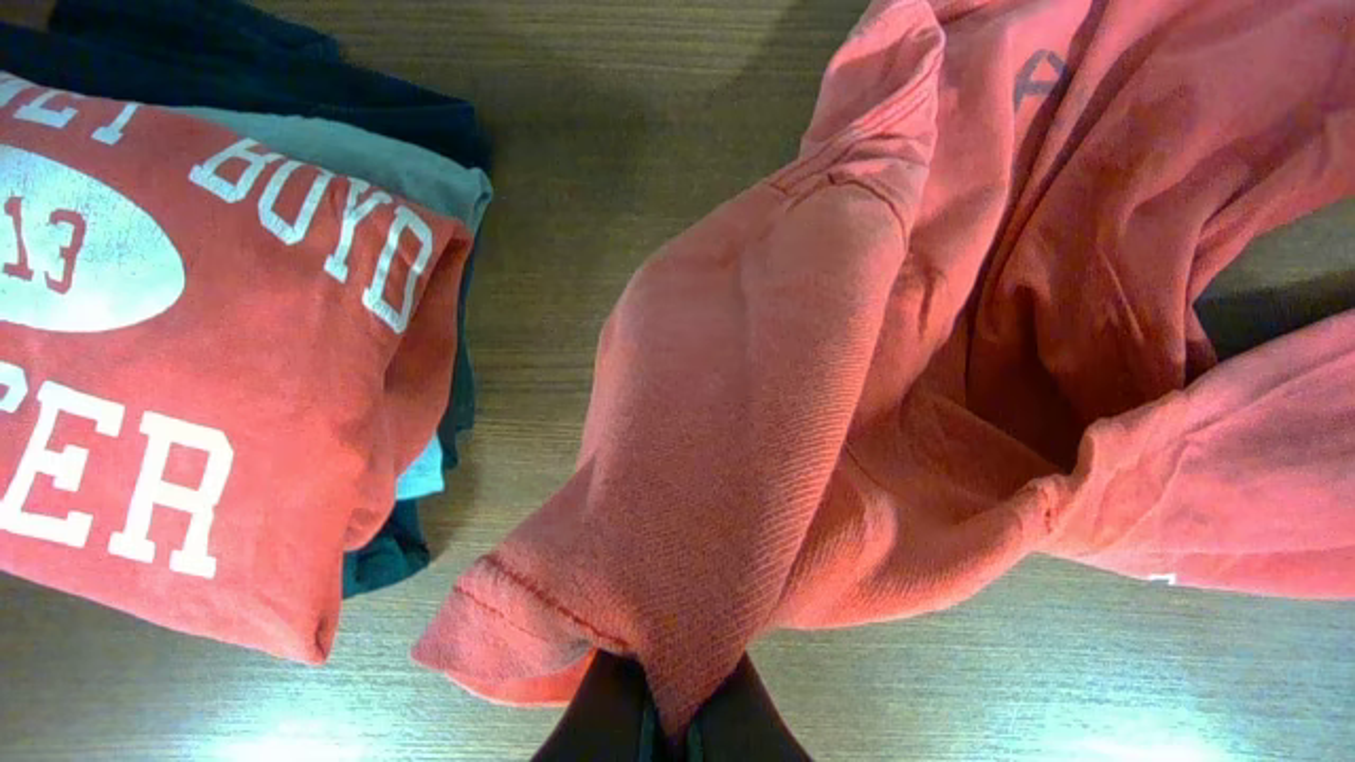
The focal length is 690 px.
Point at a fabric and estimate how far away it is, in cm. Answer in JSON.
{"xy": [227, 284], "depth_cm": 23.1}
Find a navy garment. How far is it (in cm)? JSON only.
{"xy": [149, 51], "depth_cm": 33.5}
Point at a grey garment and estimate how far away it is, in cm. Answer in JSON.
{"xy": [327, 144], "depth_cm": 27.6}
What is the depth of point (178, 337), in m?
0.229
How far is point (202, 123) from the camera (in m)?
0.246
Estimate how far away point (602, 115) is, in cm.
34.8
